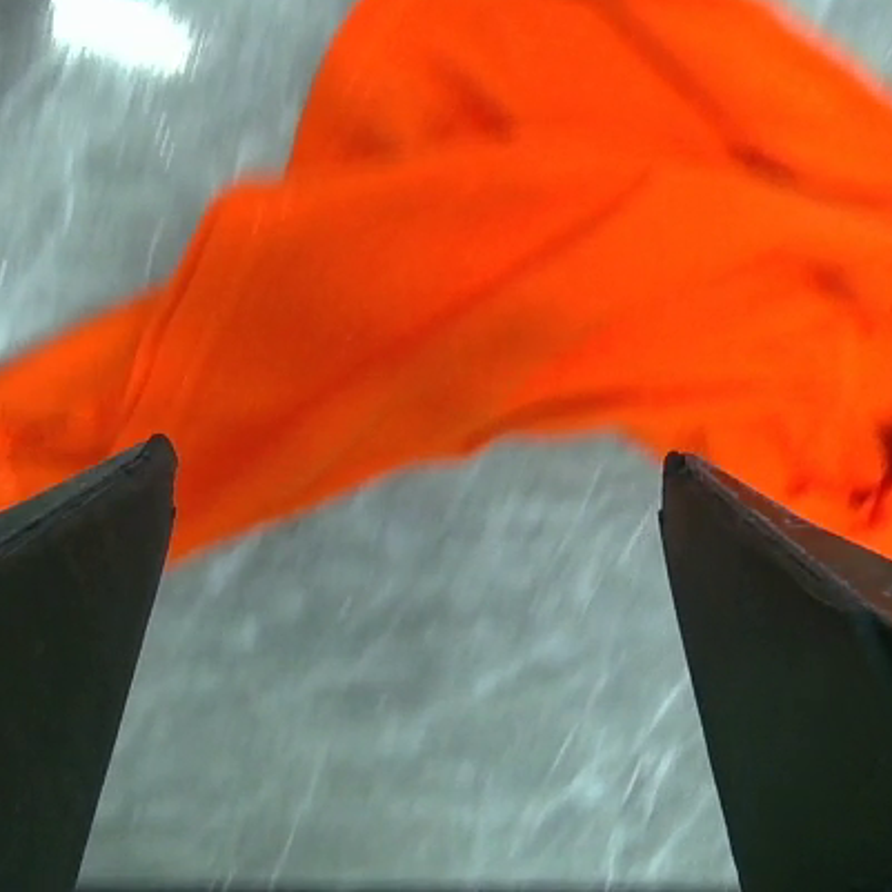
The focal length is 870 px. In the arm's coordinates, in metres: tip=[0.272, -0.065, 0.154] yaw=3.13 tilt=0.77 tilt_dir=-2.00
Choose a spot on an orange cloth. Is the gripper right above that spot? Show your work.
Orange cloth: pixel (583, 192)
Where the gripper would land: (285, 345)
Gap right in the image ~ 0.095 m
Gap up in the image ~ 0.046 m
Image right, in the arm's axes = (cos(yaw), sin(yaw)) = (cos(3.13), sin(3.13)) = (-1.000, 0.012)
Image up, in the arm's axes = (-sin(yaw), cos(yaw)) = (-0.012, -1.000)
Move = gap right * image right + gap up * image up = 0.095 * (-1.000, 0.012) + 0.046 * (-0.012, -1.000) = (-0.096, -0.045) m
Target = tip + move = (0.272, -0.065) + (-0.096, -0.045) = (0.176, -0.110) m
Distance to move = sqrt((-0.096)**2 + (-0.045)**2) = 0.106 m
Lined up (within 0.02 m)? 0.106 >= 0.02, so no
